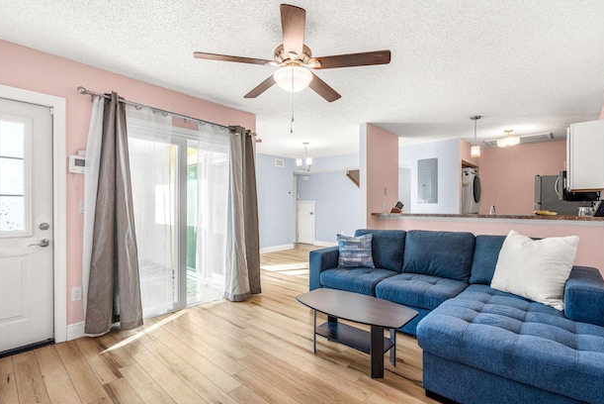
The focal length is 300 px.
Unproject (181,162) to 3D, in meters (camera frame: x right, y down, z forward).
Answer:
(-1.40, -0.45, 3.45)

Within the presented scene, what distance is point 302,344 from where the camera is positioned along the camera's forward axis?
8.41 ft

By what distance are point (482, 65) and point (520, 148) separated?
455 centimetres

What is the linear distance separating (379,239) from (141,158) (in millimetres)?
2774

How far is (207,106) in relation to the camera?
12.3 feet

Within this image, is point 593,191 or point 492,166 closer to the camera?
point 593,191

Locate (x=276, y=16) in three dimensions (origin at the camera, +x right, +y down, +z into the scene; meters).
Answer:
(-0.18, -1.29, 2.07)

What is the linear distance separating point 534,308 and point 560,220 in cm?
188

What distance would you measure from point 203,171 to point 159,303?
60.8 inches

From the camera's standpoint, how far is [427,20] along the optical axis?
2107mm

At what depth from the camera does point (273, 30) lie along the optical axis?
2.24 meters

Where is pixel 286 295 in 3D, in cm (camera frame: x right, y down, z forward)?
(-21, 124, 392)

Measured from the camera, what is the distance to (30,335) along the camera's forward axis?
250 cm

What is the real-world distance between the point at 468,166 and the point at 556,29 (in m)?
4.47

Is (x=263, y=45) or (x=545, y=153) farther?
(x=545, y=153)

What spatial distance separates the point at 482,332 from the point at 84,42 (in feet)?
11.5

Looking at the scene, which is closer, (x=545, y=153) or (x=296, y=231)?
(x=545, y=153)

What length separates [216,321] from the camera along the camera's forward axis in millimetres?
3069

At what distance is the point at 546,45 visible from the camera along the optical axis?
2402 millimetres

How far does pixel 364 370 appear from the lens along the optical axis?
2155mm

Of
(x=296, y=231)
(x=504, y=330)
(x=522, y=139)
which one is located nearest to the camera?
(x=504, y=330)

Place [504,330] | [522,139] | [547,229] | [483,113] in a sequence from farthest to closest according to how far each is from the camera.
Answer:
[522,139]
[483,113]
[547,229]
[504,330]

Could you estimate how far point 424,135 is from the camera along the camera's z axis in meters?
5.50
